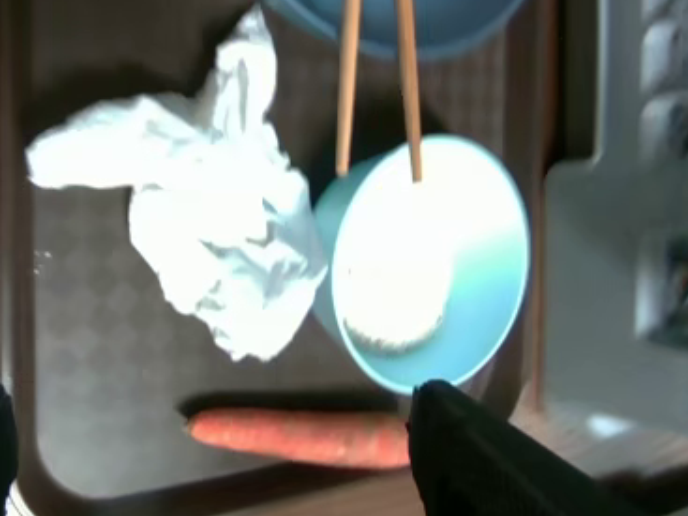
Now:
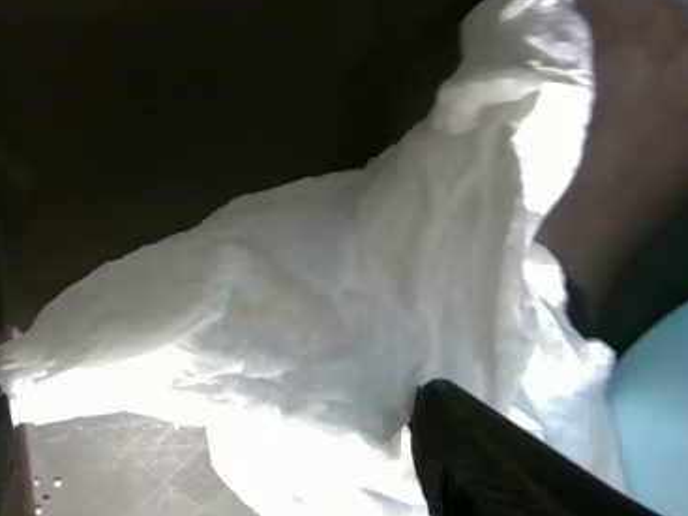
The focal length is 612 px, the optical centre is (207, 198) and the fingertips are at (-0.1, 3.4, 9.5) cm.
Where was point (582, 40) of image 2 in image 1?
[268, 36]
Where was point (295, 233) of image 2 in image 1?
[170, 112]
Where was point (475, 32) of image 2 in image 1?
[230, 35]
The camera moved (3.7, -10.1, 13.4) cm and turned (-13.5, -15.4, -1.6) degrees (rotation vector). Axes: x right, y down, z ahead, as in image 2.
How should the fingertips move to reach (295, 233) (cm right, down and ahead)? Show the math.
In image 1: (170, 112)
Lens distortion: small
Without the rotation = (170, 112) rotated by (13.5, 15.4, 1.6) degrees = (345, -46)
Parallax in y = -46 - 233 = -279 px
Pixels from centre = -46 - 198 = -244 px
Depth = (focal length · move down - pixels from centre · move ahead) / parallax = (612 · (-10.1) - (-244) · 13.4) / (-279) = (-6181.2 - (-3269.6)) / (-279) = -2911.6 / (-279) = 10.4 cm
Right of the camera = (x - centre x) · depth / focal length = (295 - 207) · 10.4 / 612 = 1.5 cm
Down from the camera = (y - centre y) · depth / focal length = (233 - 198) · 10.4 / 612 = 0.6 cm
Offset = (right, down, depth) - fingertips = (1.5, 0.6, 10.4) - (-0.1, 3.4, 9.5) = (1.6, -2.8, 0.9) cm
Between the fingers? no
